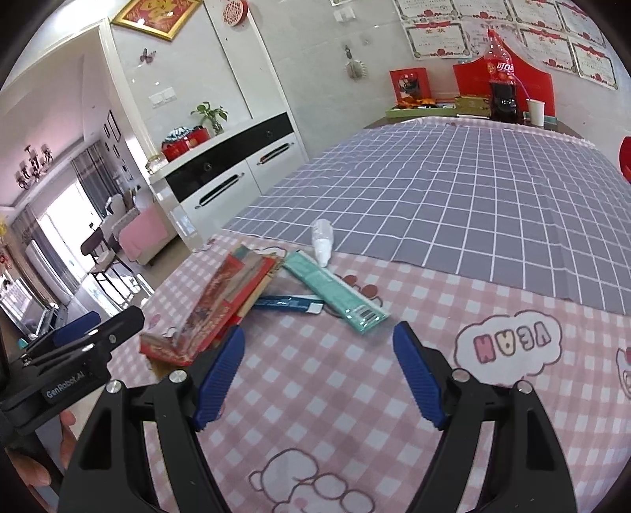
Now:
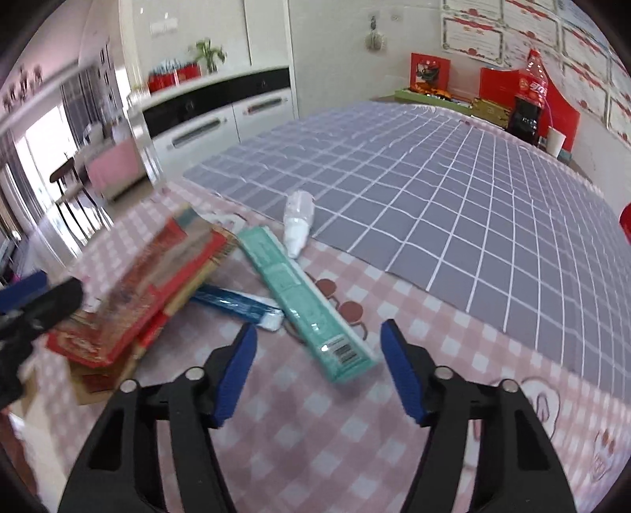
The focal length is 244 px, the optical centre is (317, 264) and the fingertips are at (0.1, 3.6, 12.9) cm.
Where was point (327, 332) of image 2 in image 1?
[353, 305]
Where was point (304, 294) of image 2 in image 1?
[335, 286]
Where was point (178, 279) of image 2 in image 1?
[245, 292]
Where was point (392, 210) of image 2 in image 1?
[392, 218]
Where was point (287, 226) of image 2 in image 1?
[316, 246]
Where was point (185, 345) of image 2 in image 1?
[253, 338]
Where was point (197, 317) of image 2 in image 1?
[260, 318]
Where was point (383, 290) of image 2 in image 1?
[391, 273]
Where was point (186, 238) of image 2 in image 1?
[244, 266]
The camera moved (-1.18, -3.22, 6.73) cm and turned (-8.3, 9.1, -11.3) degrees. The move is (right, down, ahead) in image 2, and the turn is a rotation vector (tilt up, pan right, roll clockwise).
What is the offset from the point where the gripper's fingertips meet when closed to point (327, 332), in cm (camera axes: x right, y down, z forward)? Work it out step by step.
Same point in image 1: (353, 305)
Lens distortion: small
Without the rotation = (353, 305) rotated by (8.3, -9.1, 11.3) degrees = (309, 272)
Shift in y = 272 - 332 = -60 px
Pixels from centre = 272 - 264 = 8 px
Depth = (focal length · move down - pixels from centre · move ahead) / shift = (244 · (-3.22) - 8 · 6.73) / (-60) = (-785.68 - 53.84) / (-60) = -839.52 / (-60) = 14.0 cm
Right of the camera ≈ 0.6 cm
Down from the camera ≈ 4.1 cm
From the fingertips = (right, down, depth) - fingertips = (0.6, 4.1, 14.0) - (0.1, 3.6, 12.9) = (0.5, 0.5, 1.1) cm
Between the fingers? maybe
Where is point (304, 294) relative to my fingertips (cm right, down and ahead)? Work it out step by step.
Same point in image 1: (335, 286)
Lens distortion: small
Without the rotation = (335, 286) rotated by (8.3, -9.1, 11.3) degrees = (295, 250)
Shift in y = 250 - 294 = -44 px
Pixels from centre = 250 - 264 = -14 px
Depth = (focal length · move down - pixels from centre · move ahead) / shift = (244 · (-3.22) - (-14) · 6.73) / (-44) = (-785.68 - (-94.22)) / (-44) = -691.46 / (-44) = 15.7 cm
Right of the camera = (x - centre x) · depth / focal length = (304 - 317) · 15.7 / 244 = -0.8 cm
Down from the camera = (y - centre y) · depth / focal length = (294 - 264) · 15.7 / 244 = 1.9 cm
From the fingertips = (right, down, depth) - fingertips = (-0.8, 1.9, 15.7) - (0.1, 3.6, 12.9) = (-0.9, -1.7, 2.8) cm
Between the fingers? no
